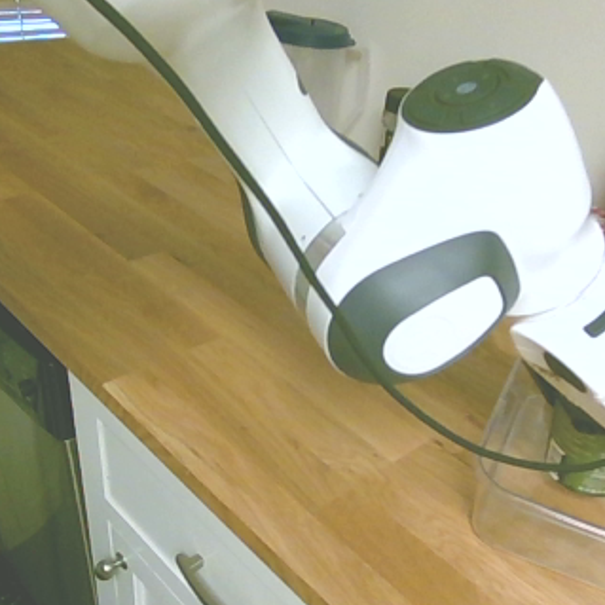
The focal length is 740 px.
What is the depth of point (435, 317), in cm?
38.0
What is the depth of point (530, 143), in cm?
35.5
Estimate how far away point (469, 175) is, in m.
0.359
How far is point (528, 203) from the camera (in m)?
0.373
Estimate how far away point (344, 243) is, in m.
0.390
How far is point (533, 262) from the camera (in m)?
0.402
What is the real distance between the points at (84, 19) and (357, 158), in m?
0.223
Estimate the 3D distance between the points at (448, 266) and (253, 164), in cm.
13.8
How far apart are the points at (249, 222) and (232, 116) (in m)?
0.088
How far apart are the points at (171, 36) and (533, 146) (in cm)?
17.9
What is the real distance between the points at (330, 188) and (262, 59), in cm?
7.9
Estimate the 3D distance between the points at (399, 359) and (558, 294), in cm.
10.6
